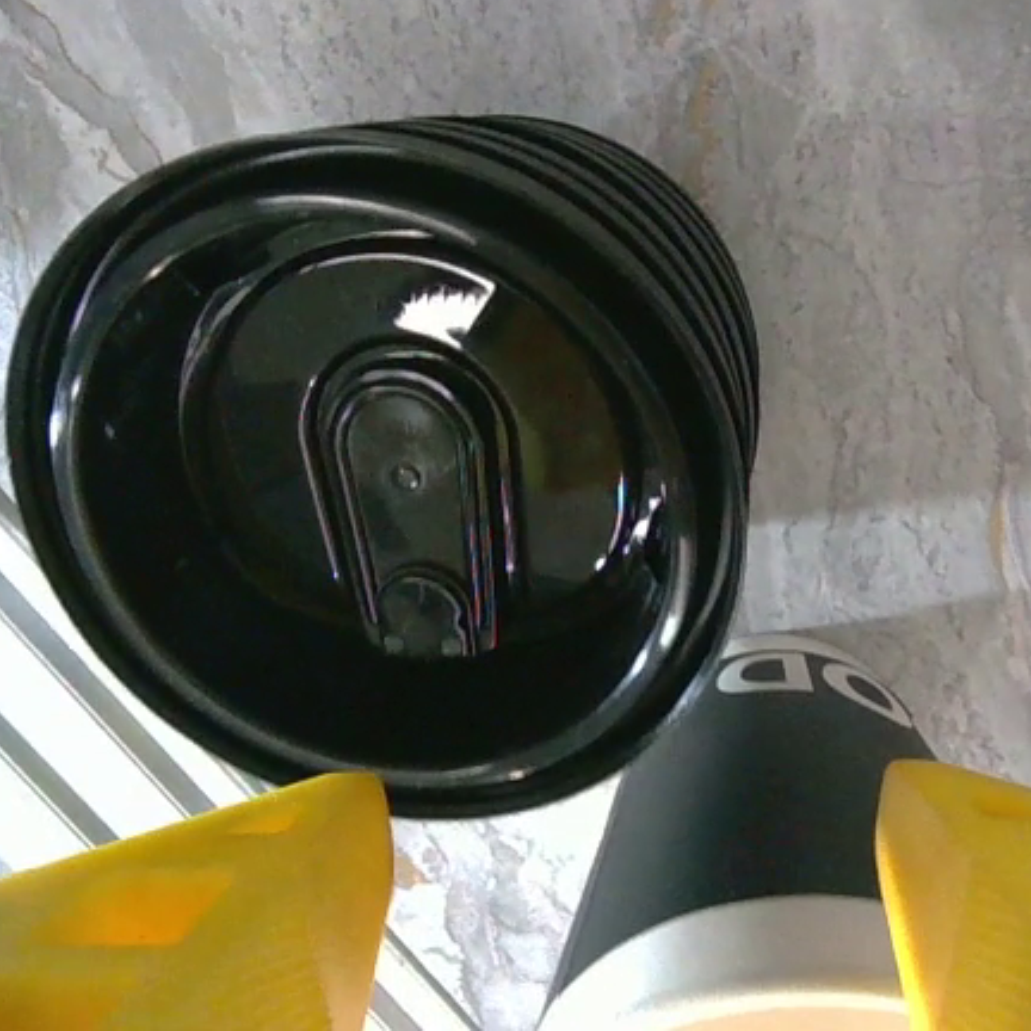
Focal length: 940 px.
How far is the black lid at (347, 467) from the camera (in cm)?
11.3
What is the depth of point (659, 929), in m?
0.117
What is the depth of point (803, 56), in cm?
17.3
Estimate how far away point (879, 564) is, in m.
0.199
